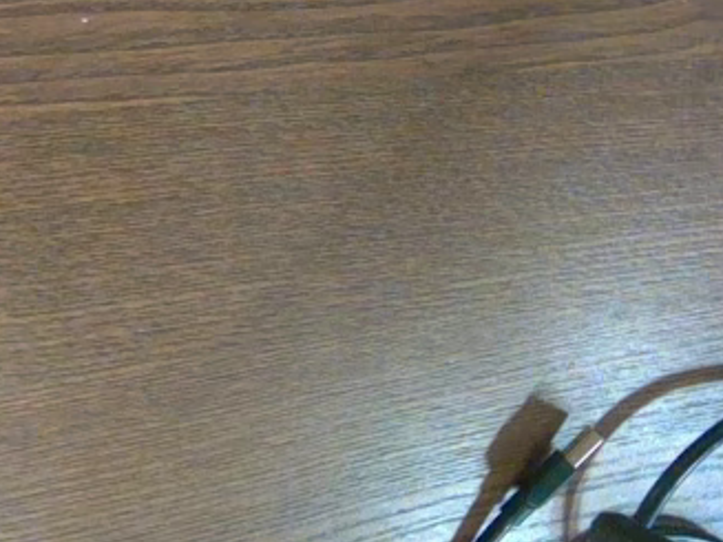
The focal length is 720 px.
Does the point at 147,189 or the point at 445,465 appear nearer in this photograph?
the point at 147,189

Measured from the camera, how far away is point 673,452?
0.27 meters

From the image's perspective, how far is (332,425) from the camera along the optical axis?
224 millimetres

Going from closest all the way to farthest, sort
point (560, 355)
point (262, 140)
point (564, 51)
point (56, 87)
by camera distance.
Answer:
point (56, 87) → point (262, 140) → point (564, 51) → point (560, 355)

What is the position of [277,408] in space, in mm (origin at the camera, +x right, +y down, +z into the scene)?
(-26, 42, 217)

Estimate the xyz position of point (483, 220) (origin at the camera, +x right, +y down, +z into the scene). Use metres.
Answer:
(0.036, -0.015, 0.227)

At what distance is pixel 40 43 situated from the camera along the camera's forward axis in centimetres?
17.5

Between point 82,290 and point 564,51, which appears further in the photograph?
point 564,51

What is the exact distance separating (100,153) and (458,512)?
16.4 cm

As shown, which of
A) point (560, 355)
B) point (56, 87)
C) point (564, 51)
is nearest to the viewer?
point (56, 87)

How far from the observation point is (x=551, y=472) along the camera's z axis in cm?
25.0

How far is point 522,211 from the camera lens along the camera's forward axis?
23.1 centimetres

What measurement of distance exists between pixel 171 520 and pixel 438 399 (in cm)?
9.2

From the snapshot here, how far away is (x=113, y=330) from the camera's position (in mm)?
196

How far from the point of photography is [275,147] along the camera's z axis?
0.20 metres

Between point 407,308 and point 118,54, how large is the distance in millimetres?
112

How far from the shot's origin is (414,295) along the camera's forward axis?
0.737 feet

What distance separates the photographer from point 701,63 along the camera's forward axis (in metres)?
0.24

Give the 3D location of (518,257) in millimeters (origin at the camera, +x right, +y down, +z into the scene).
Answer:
(48, -4, 234)

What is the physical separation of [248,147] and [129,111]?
34 millimetres

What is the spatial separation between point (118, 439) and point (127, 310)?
3.9 cm

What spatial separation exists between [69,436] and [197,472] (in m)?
0.04
